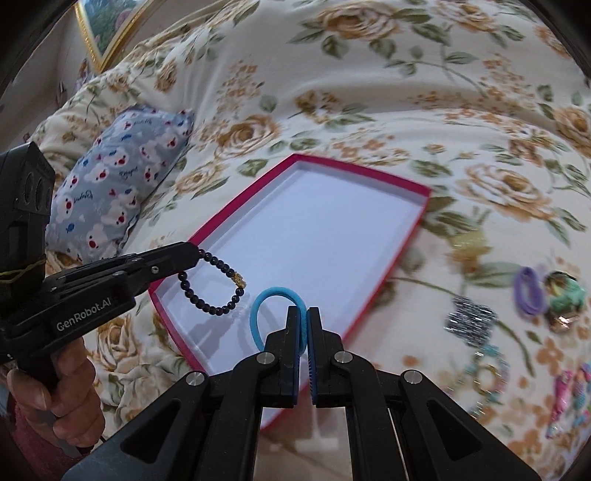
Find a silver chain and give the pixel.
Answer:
(471, 320)

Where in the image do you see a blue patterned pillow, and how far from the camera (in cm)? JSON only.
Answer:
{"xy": [122, 167], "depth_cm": 43.0}

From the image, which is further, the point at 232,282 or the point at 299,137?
the point at 299,137

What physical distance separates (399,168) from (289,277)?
0.723 feet

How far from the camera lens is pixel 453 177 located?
0.808ft

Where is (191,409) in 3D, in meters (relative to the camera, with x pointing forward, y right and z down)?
(0.050, -0.032, 0.046)

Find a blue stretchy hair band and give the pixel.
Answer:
(264, 307)

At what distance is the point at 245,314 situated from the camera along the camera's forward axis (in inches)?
8.45

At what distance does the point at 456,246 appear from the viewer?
194mm

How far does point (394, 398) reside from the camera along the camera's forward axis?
61mm

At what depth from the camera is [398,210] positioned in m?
0.245

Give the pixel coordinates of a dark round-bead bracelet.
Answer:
(214, 287)

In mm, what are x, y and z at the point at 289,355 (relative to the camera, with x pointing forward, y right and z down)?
(83, -4, 40)

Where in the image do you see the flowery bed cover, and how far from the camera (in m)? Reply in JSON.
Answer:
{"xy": [369, 74], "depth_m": 0.349}

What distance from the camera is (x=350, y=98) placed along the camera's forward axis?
1.311 feet

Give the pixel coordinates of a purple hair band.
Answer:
(530,291)

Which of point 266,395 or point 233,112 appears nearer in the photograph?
point 266,395

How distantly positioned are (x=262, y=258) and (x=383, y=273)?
131mm

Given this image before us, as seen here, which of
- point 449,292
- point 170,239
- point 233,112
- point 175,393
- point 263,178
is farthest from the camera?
point 233,112

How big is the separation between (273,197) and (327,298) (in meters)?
0.180

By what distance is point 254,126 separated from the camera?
484 millimetres

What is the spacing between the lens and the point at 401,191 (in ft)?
0.828

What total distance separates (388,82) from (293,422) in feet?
1.825
